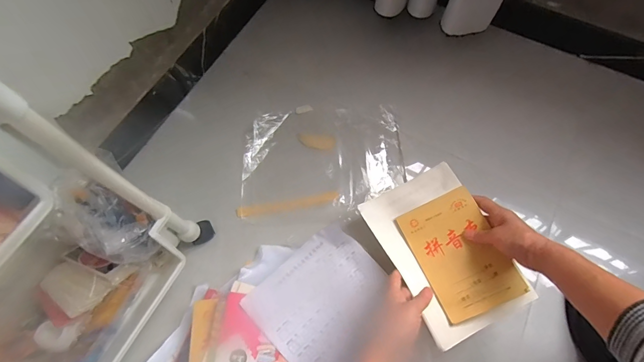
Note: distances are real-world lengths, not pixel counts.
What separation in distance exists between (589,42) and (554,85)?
0.120 metres

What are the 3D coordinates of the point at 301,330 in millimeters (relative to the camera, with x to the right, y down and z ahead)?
(-32, 235, 521)

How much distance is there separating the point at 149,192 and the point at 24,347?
10.88 inches

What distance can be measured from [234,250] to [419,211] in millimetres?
341

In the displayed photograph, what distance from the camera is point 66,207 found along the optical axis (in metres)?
0.440

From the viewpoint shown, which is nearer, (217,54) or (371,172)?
(371,172)

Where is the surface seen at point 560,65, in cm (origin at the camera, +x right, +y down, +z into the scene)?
(54.8, -26.6, 76.1)

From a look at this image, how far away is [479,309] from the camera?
1.621ft

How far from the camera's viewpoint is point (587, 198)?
0.682 metres

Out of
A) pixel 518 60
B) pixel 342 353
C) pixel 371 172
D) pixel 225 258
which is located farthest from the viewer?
pixel 518 60

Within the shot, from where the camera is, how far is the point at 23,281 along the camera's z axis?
0.502 meters

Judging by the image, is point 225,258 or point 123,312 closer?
point 123,312

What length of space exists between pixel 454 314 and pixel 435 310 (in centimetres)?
2.8

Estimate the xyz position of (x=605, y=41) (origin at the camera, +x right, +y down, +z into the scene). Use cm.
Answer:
(62.1, -30.5, 72.5)

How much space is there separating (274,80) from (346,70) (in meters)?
0.170

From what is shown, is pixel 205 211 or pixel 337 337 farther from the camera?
pixel 205 211

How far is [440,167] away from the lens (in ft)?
1.916

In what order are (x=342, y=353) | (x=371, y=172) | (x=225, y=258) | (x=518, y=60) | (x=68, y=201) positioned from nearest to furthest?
1. (x=68, y=201)
2. (x=342, y=353)
3. (x=225, y=258)
4. (x=371, y=172)
5. (x=518, y=60)

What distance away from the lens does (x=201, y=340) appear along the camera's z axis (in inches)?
20.20

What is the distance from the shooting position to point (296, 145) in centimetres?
68.5

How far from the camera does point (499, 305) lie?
0.496 m

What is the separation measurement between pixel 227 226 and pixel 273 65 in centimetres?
40.5

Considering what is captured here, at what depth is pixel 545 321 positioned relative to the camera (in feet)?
1.859
